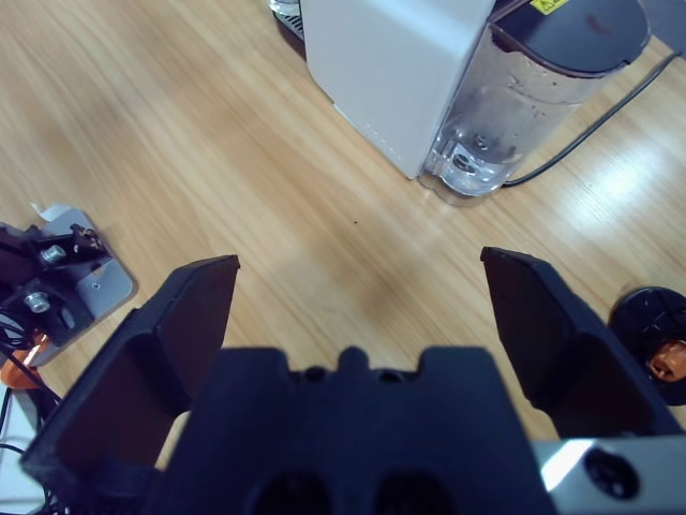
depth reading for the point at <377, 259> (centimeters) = 31.0
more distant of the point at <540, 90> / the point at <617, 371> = point at <540, 90>
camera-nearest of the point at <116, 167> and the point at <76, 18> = point at <116, 167>
